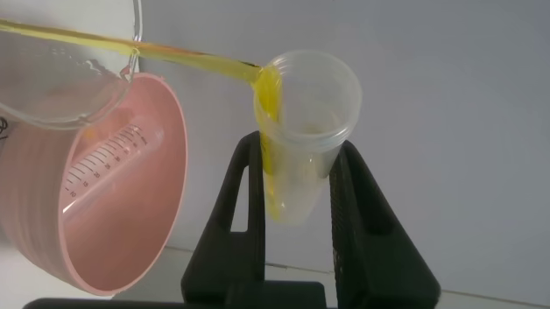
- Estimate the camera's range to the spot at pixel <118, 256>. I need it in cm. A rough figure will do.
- About 21 centimetres from the camera.
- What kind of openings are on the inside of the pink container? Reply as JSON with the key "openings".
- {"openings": "rows of narrow slots"}
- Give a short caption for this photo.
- Yellow stream entering a held cup
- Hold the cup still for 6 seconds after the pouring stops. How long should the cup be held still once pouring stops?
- 6 seconds
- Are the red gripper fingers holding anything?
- The gripper fingers are black, not red, and they are holding a translucent cup.
